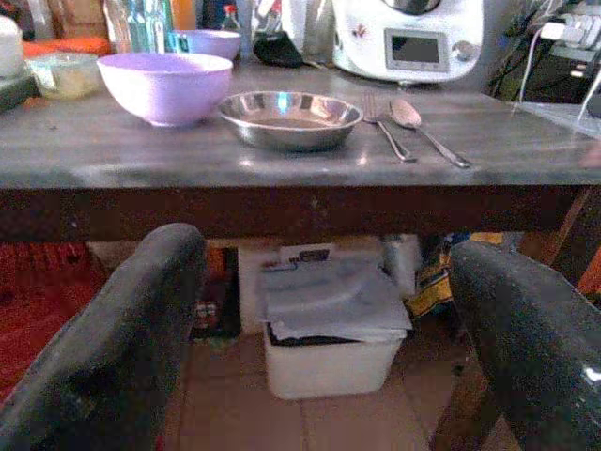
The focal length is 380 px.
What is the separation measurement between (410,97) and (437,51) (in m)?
0.140

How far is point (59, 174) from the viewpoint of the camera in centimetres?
32.7

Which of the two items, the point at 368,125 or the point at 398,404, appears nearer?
the point at 368,125

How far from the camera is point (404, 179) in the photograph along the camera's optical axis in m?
0.367

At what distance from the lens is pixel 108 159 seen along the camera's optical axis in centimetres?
35.3

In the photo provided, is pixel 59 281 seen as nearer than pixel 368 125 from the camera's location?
No

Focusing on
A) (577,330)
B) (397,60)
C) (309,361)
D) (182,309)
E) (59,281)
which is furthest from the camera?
(309,361)

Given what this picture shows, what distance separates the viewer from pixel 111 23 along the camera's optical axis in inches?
22.15

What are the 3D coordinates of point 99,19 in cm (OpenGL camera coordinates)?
(-41.7, 41.9, -77.0)

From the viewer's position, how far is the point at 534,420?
0.066 metres

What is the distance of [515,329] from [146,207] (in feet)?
1.122

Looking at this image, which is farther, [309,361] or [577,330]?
[309,361]

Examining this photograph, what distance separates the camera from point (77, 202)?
34.5cm

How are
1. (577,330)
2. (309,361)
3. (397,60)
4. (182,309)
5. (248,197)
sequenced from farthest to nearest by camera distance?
(309,361) → (397,60) → (248,197) → (182,309) → (577,330)

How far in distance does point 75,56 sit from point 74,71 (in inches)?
2.10

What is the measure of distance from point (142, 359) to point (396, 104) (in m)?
0.502

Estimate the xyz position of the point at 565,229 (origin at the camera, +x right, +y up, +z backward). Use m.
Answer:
(0.317, -0.005, -0.461)

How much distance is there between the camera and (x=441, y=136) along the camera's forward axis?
464 millimetres

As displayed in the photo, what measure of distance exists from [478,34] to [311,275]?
2.032 feet

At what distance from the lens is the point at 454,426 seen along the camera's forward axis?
739 millimetres

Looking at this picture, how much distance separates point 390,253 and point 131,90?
77.2cm

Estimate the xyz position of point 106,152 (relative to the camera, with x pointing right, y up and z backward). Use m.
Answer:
(-0.191, 0.070, -0.366)

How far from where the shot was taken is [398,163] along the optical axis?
38.0cm
